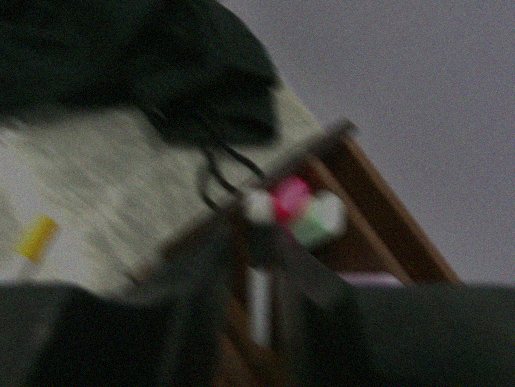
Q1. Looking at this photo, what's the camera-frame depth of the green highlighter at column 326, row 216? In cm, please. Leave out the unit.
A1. 16.7

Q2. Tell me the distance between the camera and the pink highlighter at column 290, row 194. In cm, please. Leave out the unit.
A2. 17.9

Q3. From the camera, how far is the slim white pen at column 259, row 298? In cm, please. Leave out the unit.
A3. 13.8

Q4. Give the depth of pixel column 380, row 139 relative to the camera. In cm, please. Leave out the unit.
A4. 35.6

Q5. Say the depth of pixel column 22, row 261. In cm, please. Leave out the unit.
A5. 20.6

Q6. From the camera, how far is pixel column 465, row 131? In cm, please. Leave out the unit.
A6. 29.4

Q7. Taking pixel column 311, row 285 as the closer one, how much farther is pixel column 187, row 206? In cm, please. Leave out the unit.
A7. 20.1

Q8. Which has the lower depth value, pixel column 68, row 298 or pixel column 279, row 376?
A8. pixel column 68, row 298

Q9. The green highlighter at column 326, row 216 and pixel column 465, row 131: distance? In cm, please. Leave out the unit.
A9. 21.3

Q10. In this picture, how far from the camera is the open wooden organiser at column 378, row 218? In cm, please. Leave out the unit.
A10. 20.4

